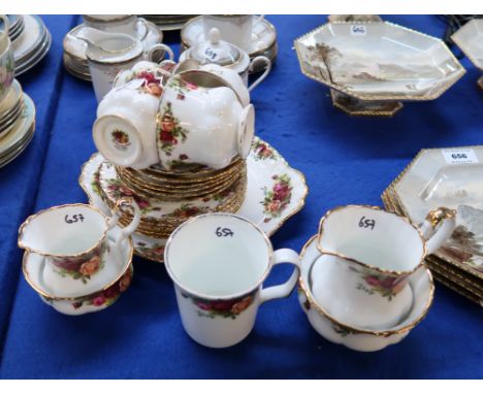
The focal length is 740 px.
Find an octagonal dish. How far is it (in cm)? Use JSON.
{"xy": [377, 63], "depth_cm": 103.6}
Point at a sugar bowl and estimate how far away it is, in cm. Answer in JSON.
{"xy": [77, 256], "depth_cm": 68.2}
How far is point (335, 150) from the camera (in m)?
0.945
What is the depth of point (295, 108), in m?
1.010
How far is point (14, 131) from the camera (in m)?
0.874
